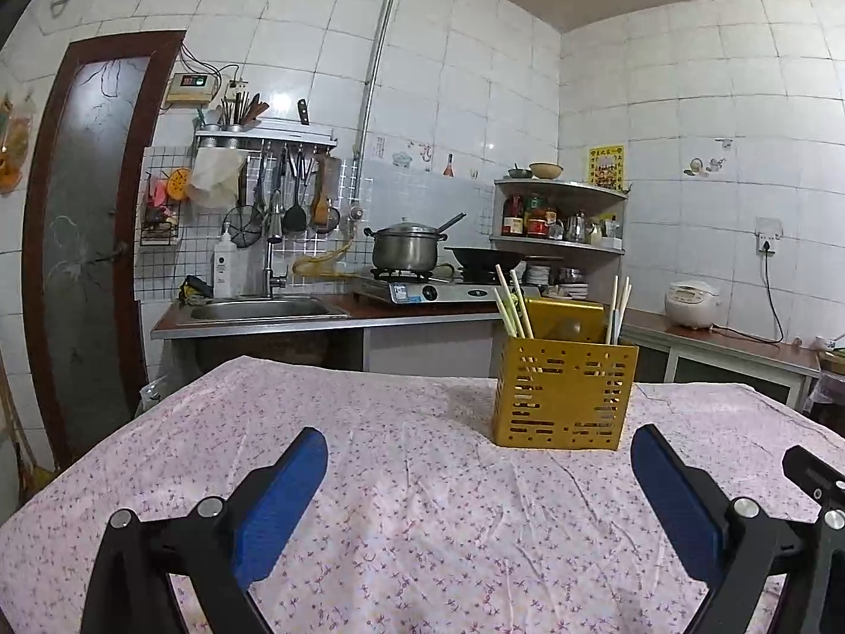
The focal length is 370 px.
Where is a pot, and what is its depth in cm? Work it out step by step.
Position in the image: (405, 246)
Edges: (414, 223), (422, 273)
Apparent size = √((422 − 414)² + (273 − 223)²) = 51 px
Real size ≈ 18.4 cm
Distance from the camera = focal length × real size ÷ apparent size = 370 × 18.4 ÷ 51 = 133.5 cm
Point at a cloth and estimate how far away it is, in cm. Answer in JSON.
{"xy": [452, 576], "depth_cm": 21.3}
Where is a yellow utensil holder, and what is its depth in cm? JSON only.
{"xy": [561, 395], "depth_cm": 40.4}
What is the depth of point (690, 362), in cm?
118.1
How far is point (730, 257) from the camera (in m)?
1.49
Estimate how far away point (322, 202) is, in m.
1.34
